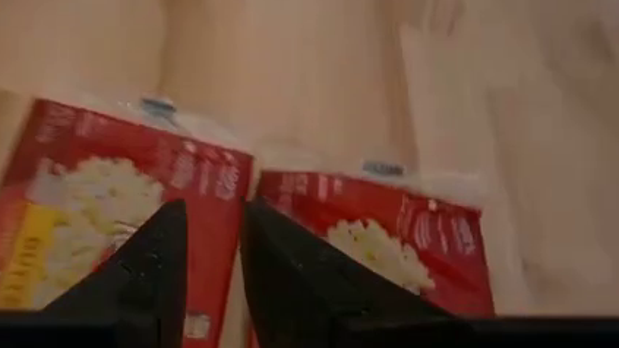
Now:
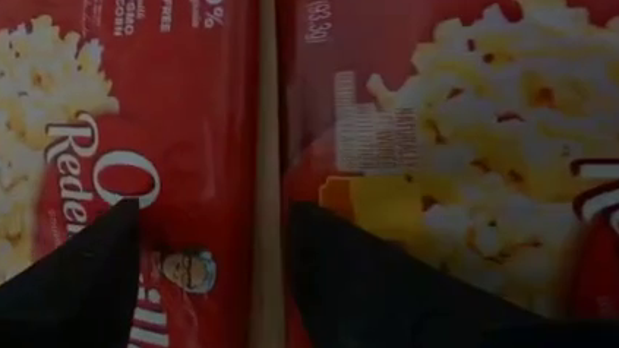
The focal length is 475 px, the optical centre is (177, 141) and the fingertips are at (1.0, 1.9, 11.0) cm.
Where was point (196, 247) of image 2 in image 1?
[199, 312]
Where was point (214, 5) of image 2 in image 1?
[230, 190]
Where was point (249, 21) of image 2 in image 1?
[241, 202]
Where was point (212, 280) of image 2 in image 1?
[206, 331]
